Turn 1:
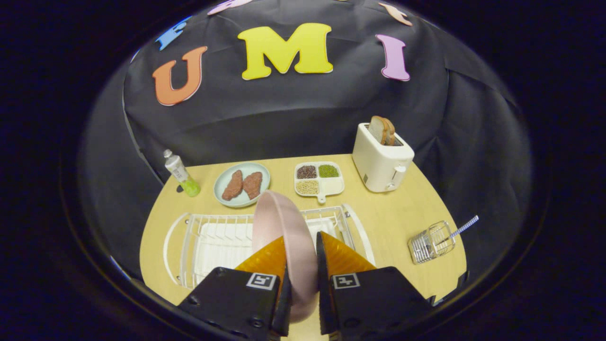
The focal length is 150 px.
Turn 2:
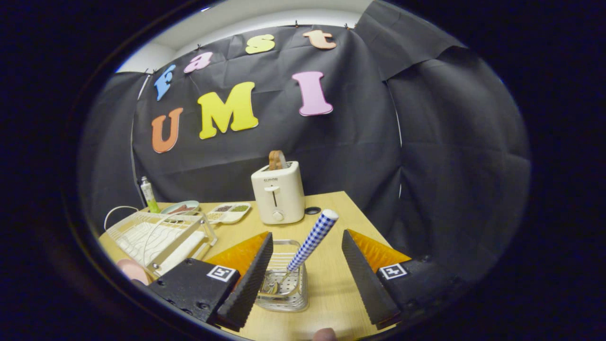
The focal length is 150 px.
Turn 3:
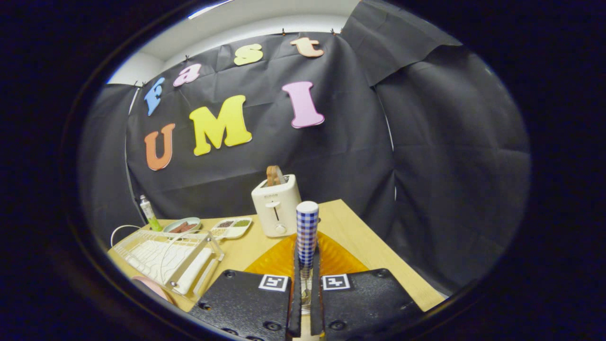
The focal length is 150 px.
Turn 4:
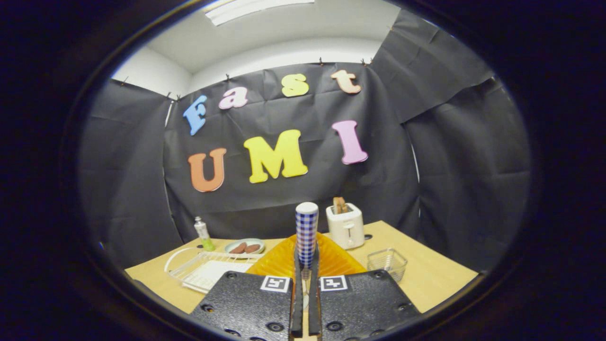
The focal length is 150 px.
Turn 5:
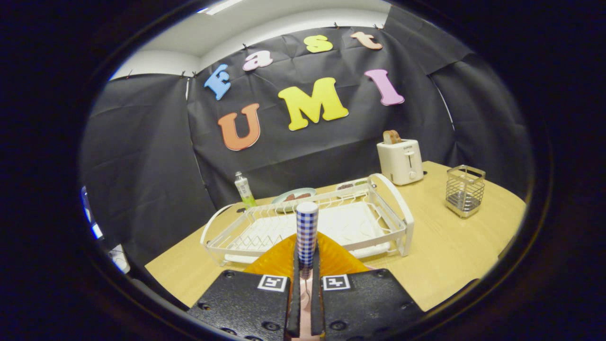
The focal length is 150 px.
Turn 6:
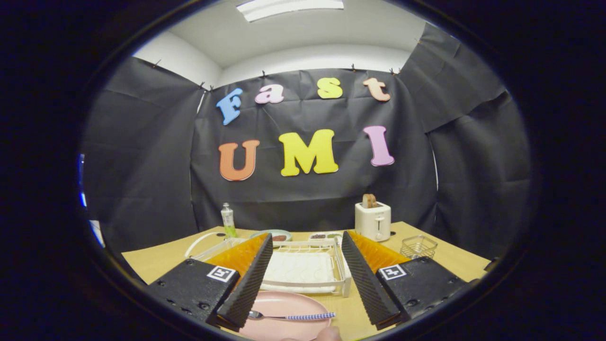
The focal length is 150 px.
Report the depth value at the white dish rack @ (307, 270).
34.3 centimetres

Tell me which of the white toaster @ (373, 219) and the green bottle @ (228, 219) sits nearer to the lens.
the white toaster

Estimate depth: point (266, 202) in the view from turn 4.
84.5 centimetres

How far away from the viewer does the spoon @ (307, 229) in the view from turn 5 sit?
9.0 centimetres

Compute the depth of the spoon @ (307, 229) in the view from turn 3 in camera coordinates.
8.9 centimetres

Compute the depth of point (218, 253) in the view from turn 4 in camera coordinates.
43.5 centimetres

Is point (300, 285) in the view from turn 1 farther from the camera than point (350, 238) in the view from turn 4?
no

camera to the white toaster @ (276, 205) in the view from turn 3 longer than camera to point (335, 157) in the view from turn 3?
no

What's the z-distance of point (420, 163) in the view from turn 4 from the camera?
78.9 centimetres

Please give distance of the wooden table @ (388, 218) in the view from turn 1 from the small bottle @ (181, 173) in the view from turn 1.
67.0 centimetres

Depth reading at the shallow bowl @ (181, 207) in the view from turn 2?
50.4 centimetres

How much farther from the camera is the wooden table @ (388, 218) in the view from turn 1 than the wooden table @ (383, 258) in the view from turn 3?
15.3 centimetres

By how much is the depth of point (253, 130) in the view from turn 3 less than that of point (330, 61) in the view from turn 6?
33.9 centimetres

